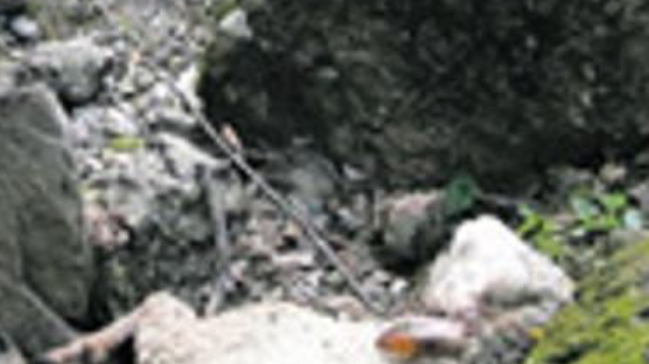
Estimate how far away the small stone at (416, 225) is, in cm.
409.8
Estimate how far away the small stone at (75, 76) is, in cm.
447.7
